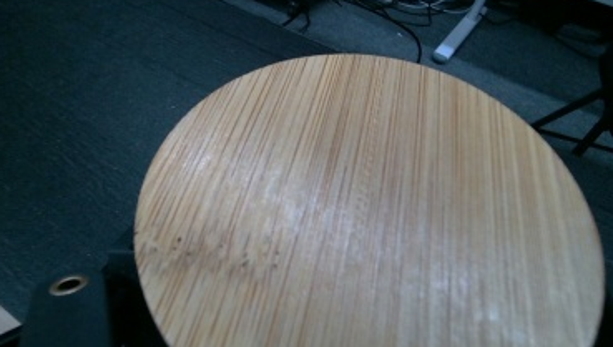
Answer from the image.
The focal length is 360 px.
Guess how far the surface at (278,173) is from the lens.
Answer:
7.1 cm
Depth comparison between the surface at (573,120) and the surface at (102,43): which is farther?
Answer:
the surface at (573,120)
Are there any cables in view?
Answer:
Yes, near the top.
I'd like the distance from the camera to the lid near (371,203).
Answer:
6.8 cm
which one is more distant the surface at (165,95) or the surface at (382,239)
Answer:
the surface at (165,95)
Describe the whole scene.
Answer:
A round, light-coloured wooden disc with a striped grain fills most of the view, seen from above. Behind it is a dark carpeted floor with some cables and a pale metal leg near the top. A dark piece with a metal-rimmed hole is at the lower left.
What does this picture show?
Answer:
It shows a close view of a round wooden surface with a striped grain, above a dark floor with cables in the background.
